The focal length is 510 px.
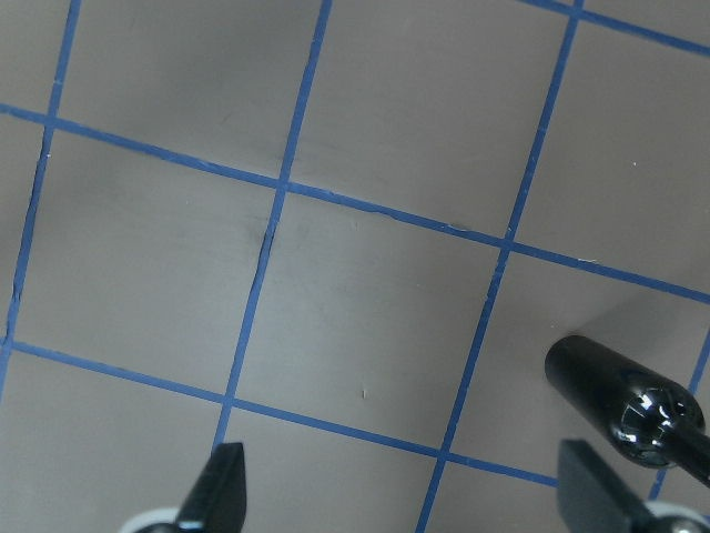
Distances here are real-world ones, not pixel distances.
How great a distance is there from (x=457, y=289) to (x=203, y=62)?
344 mm

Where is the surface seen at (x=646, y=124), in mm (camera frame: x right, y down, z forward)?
(290, -143, 519)

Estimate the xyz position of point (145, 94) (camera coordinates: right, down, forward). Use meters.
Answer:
(-0.214, -0.170, 0.512)

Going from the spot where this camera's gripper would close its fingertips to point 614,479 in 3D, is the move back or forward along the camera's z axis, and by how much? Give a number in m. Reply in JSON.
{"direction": "back", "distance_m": 0.039}

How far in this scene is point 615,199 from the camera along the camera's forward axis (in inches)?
20.80

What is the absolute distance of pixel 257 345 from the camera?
0.543 meters

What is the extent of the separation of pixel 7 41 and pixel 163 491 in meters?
0.491

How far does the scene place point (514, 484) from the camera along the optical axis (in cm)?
56.3

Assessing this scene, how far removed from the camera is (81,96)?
1.678ft

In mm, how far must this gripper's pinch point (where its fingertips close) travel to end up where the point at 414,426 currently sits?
414

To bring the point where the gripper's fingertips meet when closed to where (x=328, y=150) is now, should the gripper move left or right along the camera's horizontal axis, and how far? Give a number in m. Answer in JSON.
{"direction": "left", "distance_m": 0.043}

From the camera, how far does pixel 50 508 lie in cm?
56.2

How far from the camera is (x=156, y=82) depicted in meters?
0.511

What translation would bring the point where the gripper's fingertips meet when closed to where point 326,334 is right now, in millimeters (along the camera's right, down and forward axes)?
(-47, 15, 382)

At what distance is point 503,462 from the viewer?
560 millimetres

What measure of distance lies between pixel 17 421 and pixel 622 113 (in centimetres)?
71.3

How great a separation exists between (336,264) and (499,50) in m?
0.269

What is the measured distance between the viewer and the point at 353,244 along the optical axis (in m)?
0.532

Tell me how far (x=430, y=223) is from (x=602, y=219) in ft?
0.584

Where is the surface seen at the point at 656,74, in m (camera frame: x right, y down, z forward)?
(0.298, -0.191, 0.514)

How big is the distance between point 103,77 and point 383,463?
0.494 m

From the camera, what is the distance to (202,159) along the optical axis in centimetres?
52.0

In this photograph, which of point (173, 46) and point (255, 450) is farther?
point (255, 450)

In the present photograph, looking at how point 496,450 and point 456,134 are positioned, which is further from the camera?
point 496,450

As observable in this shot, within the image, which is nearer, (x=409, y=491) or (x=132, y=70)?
(x=132, y=70)
